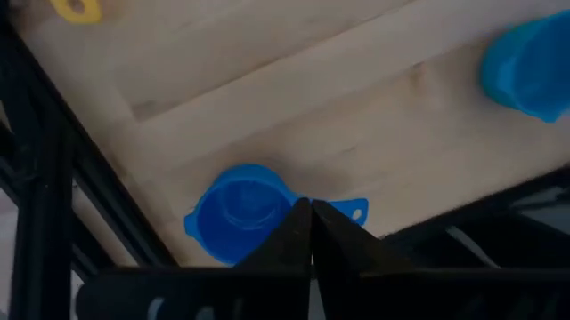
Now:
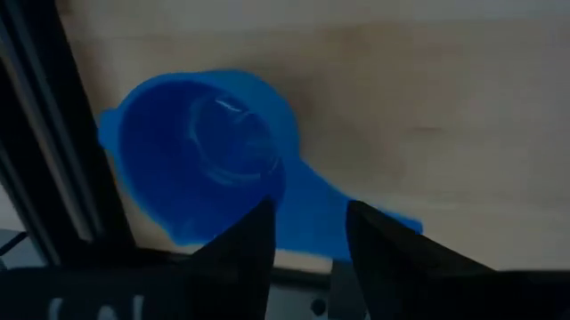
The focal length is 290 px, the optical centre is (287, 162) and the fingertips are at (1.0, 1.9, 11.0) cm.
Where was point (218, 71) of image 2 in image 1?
[229, 170]
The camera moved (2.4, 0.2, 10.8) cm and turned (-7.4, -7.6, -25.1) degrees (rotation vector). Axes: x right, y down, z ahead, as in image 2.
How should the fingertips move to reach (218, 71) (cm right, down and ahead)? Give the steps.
Match in image 1: (229, 170)
Lens distortion: small
Corrected for the turn = (229, 170) rotated by (7.4, 7.6, 25.1) degrees = (277, 117)
Disparity in x = 277 - 218 = 59 px
Pixels from centre = 277 - 287 = -10 px
Depth = (focal length * move right - pixels from centre * move ahead) / disparity = (290 * 2.4 - (-10) * 10.8) / 59 = (696 - (-108)) / 59 = 804 / 59 = 13.6 cm
Right of the camera = (x - centre x) * depth / focal length = (218 - 287) * 13.6 / 290 = -3.2 cm
Down from the camera = (y - centre y) * depth / focal length = (71 - 162) * 13.6 / 290 = -4.3 cm
Offset = (right, down, depth) - fingertips = (-3.2, -4.3, 13.6) - (1.0, 1.9, 11.0) = (-4.2, -6.2, 2.6) cm
Between the fingers? no
